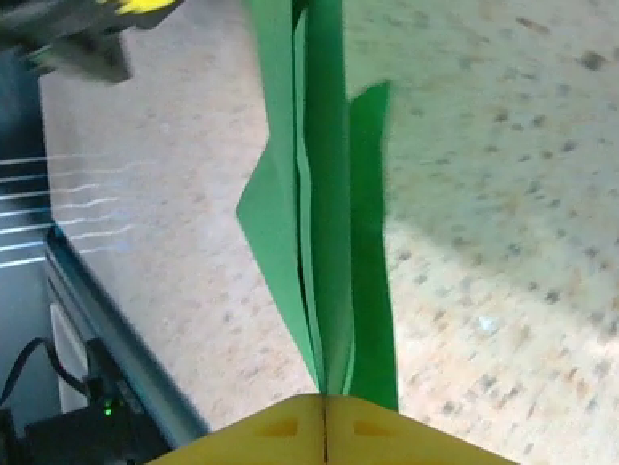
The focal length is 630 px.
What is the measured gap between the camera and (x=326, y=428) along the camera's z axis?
8.0 centimetres

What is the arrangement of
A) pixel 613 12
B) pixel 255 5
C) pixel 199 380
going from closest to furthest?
pixel 613 12
pixel 255 5
pixel 199 380

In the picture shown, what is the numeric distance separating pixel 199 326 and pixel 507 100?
0.700ft

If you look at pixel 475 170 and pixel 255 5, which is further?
pixel 255 5

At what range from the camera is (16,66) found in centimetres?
62.2

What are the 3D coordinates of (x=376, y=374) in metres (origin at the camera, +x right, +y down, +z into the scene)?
(0.017, 0.036, 0.163)

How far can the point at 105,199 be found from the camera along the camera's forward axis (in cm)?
42.7

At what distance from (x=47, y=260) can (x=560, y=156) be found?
2.146 ft

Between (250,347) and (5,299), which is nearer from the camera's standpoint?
(250,347)

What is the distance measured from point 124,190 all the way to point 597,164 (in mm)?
318

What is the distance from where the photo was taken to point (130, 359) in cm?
43.1

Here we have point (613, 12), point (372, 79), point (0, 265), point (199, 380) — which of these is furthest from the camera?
point (0, 265)

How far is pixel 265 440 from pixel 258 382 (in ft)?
0.597

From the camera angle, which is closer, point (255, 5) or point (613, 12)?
point (613, 12)

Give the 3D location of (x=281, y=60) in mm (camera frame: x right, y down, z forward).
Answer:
(-7, -44, 158)

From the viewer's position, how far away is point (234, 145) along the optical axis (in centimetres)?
24.1

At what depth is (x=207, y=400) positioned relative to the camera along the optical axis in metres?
0.312

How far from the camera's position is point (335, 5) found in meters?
0.138

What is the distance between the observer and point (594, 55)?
4.29 inches

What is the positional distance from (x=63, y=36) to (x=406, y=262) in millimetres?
116

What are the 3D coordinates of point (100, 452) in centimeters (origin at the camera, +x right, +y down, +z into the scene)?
(-13.0, 13.7, 40.0)

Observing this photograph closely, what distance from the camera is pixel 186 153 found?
11.21 inches

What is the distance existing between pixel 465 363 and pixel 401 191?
0.148ft
